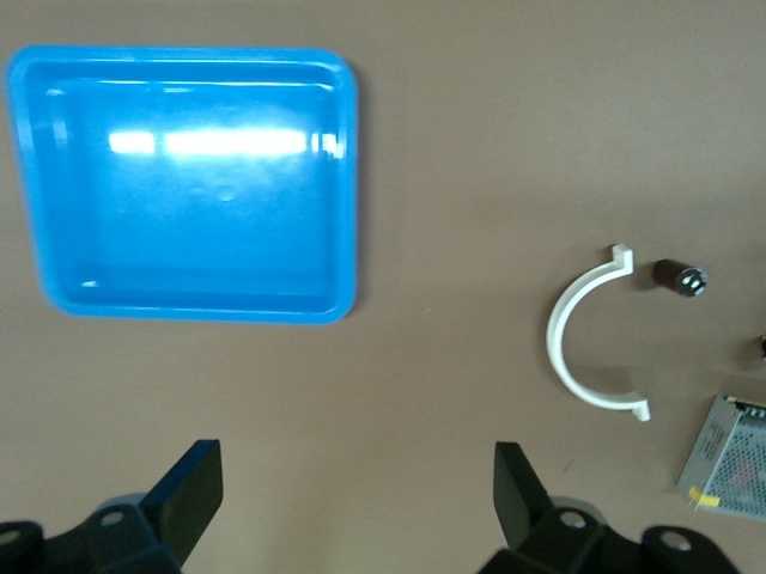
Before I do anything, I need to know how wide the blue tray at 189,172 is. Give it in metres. The blue tray at 189,172: about 0.333 m.
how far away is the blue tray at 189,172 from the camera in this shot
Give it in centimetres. I'd say 47.3 cm.
